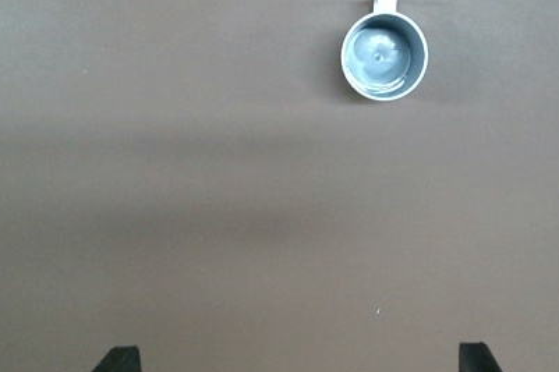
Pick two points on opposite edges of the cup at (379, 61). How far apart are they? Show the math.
True size ≈ 9.2 cm
Edge pixels: (358, 92), (410, 20)
Apparent size = sqrt((410 - 358)^2 + (92 - 20)^2) = 89 px
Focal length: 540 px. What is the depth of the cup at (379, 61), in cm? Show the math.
Depth = focal length * true size / apparent size = 540 * 9.2 / 89 = 55.8 cm
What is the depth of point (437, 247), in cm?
63.7
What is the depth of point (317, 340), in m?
0.659
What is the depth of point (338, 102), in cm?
61.2
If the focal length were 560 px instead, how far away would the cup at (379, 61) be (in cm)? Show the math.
Depth = focal length * true size / apparent size = 560 * 9.2 / 89 = 57.9 cm
